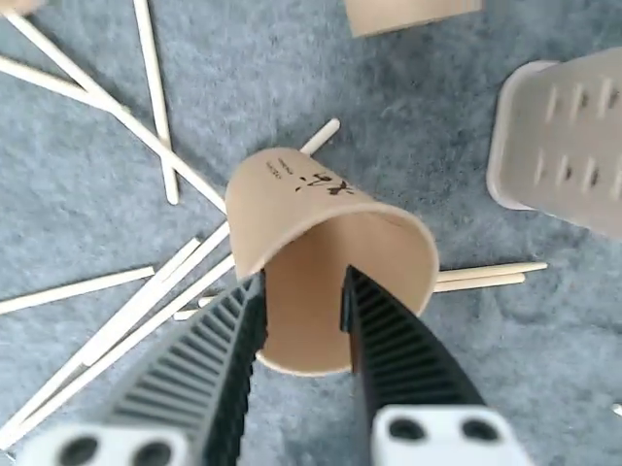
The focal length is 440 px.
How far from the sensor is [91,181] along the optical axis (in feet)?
0.74

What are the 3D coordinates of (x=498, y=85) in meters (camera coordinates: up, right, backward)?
(0.074, 0.094, -0.220)

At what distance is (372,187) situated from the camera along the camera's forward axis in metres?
0.23

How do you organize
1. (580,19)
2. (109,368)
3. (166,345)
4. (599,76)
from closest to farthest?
1. (166,345)
2. (599,76)
3. (580,19)
4. (109,368)

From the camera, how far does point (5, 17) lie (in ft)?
0.68

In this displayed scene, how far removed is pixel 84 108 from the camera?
218mm

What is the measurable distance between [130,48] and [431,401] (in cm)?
20.7

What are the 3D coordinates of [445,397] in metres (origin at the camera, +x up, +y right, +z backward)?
(-0.031, 0.026, -0.085)

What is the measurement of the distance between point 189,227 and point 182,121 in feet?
0.18

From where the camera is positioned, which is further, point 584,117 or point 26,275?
point 26,275

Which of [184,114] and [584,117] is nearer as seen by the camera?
[584,117]

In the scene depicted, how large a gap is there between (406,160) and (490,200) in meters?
0.05

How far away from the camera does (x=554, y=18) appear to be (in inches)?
8.36

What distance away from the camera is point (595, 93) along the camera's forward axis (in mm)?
155

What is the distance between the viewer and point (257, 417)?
0.26 metres

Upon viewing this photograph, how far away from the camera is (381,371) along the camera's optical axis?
0.09 meters

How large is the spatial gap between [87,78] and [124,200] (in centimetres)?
6.1

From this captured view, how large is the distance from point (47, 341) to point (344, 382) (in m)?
0.17

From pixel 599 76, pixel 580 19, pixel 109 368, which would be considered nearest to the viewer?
pixel 599 76

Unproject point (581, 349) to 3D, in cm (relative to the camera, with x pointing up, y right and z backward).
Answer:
(-6.7, 15.8, -25.6)

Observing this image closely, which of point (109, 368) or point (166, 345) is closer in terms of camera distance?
point (166, 345)

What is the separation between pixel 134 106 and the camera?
218mm

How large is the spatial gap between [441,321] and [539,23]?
0.16m
